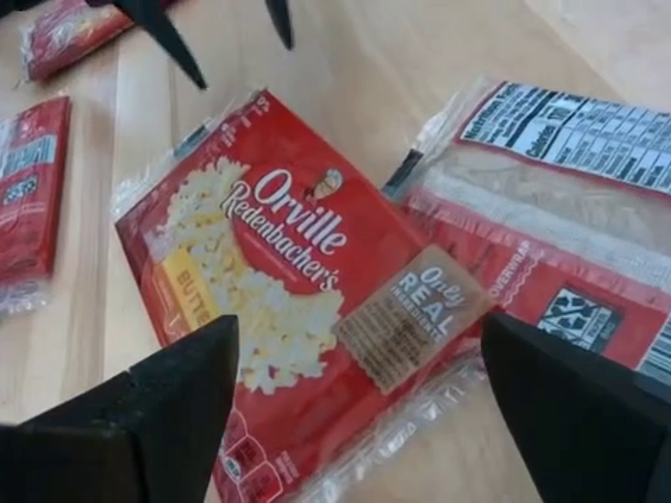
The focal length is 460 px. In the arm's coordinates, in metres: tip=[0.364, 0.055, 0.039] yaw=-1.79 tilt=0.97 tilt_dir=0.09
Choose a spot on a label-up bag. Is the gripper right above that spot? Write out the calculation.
Label-up bag: at (593, 182)
Spot straight below the gripper: (391, 364)
Gap right in the image ≈ 0.068 m
Gap up in the image ≈ 0.053 m
Image right, in the arm's axes = (cos(yaw), sin(yaw)) = (cos(-1.79), sin(-1.79)) = (-0.217, -0.976)
Image up, in the arm's axes = (-sin(yaw), cos(yaw)) = (0.976, -0.217)
Move = gap right * image right + gap up * image up = 0.068 * (-0.217, -0.976) + 0.053 * (0.976, -0.217) = (0.037, -0.078) m
New position = tip + move = (0.364, 0.055) + (0.037, -0.078) = (0.401, -0.023) m
Length of the move = sqrt(0.037^2 + (-0.078)^2) = 0.086 m
Lined up (within 0.02 m)? 0.086 >= 0.02, so no
